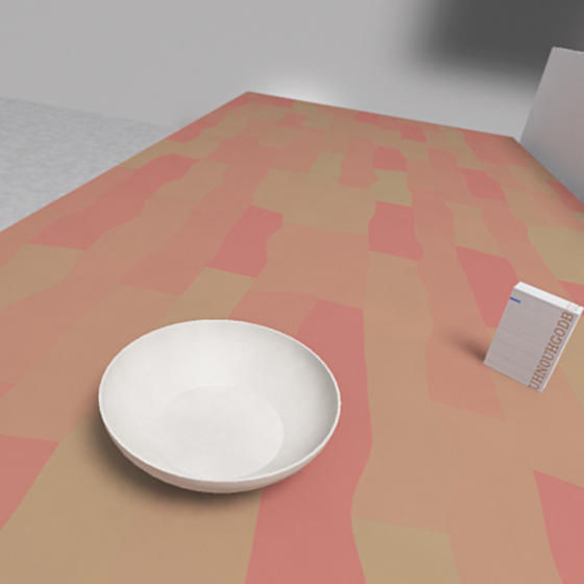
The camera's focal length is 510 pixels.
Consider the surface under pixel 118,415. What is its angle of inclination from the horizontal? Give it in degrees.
48
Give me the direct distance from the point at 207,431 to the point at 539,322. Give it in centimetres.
27.0
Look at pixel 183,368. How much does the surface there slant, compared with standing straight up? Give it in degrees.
51
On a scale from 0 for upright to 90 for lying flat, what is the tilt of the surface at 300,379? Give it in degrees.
41
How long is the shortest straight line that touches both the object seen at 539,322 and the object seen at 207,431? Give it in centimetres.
16.9
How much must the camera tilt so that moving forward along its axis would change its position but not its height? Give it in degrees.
29
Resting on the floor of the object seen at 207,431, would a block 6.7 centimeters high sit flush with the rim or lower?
Nope.
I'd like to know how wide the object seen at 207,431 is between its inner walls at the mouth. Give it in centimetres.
14.5
